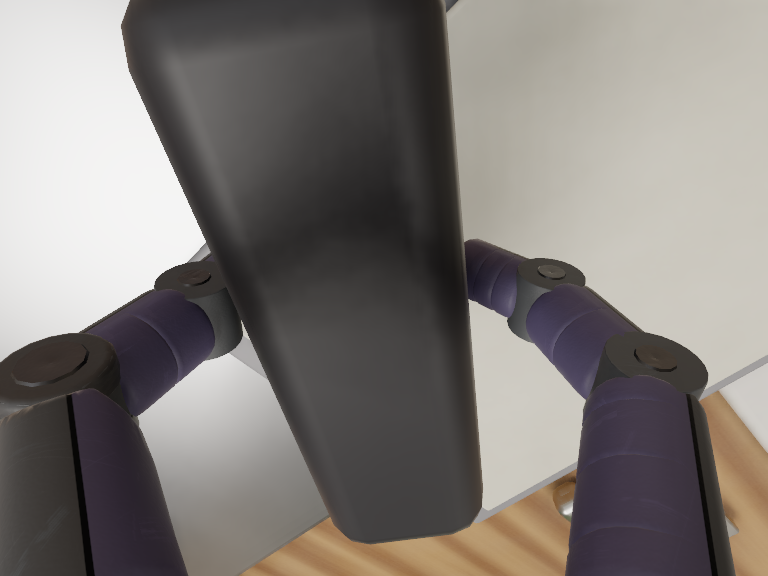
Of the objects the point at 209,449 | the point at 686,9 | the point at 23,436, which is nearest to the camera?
the point at 23,436

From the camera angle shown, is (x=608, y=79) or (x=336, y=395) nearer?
(x=336, y=395)

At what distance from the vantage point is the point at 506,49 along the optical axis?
0.184 m

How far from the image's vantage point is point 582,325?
0.329ft

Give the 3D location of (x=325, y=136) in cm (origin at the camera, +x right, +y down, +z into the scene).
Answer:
(-0.9, -2.3, 7.3)

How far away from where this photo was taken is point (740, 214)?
0.730 ft

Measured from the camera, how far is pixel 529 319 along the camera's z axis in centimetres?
11.3

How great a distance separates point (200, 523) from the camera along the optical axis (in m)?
0.354

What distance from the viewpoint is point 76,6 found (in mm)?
184

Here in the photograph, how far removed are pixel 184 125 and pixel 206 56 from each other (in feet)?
0.036

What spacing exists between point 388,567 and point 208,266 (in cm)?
40.5

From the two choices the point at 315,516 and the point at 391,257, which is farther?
the point at 315,516

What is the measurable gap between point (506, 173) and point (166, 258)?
168 mm

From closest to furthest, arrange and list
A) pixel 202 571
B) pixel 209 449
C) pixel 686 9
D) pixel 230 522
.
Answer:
pixel 686 9
pixel 209 449
pixel 230 522
pixel 202 571

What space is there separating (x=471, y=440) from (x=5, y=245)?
239mm

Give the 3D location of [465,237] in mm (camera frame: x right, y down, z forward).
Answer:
(38, -23, 224)

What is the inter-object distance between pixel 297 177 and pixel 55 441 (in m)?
0.051

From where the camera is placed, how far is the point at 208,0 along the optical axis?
0.211 ft

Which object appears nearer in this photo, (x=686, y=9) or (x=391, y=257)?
(x=391, y=257)

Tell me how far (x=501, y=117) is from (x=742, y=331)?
0.181 m

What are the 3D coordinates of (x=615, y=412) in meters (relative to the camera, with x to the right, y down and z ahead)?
(0.038, 0.020, 0.079)

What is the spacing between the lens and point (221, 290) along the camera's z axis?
10.6 cm

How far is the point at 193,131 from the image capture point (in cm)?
7.3
